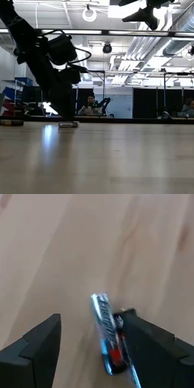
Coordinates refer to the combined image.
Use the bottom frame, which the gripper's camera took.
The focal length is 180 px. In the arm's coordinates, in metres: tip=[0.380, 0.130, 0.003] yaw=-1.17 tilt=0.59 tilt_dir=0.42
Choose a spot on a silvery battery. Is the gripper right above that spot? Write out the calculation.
Silvery battery: pixel (106, 328)
Spot straight below the gripper: (94, 323)
Error right in the image ≈ 0.007 m
Error up in the image ≈ -0.003 m
Image right, in the arm's axes = (cos(yaw), sin(yaw)) = (cos(-1.17), sin(-1.17)) = (0.390, -0.921)
Image up, in the arm's axes = (-sin(yaw), cos(yaw)) = (0.921, 0.390)
Move = error right × image right + error up × image up = 0.007 × (0.390, -0.921) + (-0.003) × (0.921, 0.390) = (0.000, -0.008) m
Goal = tip + move = (0.380, 0.130) + (0.000, -0.008) = (0.380, 0.122) m
Distance to move = √(0.000² + (-0.008)²) = 0.008 m
Lined up (within 0.02 m)? 0.008 < 0.02, so yes
